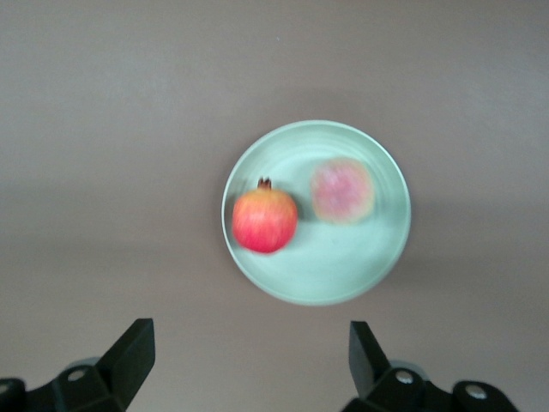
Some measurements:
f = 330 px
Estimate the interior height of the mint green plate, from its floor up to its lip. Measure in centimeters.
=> 2
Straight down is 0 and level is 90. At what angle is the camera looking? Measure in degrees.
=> 11
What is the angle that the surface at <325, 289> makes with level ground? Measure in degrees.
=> 21
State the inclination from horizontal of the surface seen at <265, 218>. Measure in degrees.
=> 11
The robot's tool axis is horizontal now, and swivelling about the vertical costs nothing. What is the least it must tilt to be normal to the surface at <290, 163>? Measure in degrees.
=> 85
